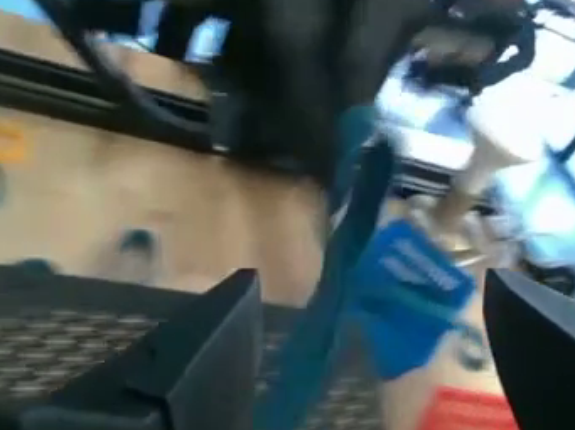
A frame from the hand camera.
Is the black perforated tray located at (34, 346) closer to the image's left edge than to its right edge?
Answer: Yes
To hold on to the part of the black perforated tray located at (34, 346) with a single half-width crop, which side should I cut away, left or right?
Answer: Right
